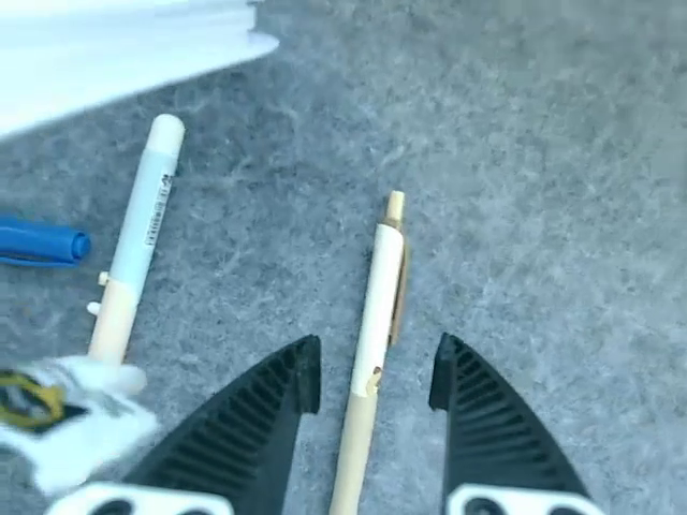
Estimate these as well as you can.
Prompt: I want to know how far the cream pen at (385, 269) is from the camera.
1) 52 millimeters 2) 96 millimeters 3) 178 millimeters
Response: 3

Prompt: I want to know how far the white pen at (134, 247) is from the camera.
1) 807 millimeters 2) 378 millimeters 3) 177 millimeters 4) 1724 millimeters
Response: 3

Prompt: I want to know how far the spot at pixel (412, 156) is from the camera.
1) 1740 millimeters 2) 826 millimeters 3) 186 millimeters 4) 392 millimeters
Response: 3

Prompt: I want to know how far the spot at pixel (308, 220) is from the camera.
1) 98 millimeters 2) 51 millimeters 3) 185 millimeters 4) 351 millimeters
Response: 3

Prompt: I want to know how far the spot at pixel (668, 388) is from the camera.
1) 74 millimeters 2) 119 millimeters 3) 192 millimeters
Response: 3

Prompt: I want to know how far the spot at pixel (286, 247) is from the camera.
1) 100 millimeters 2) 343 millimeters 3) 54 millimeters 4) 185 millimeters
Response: 4

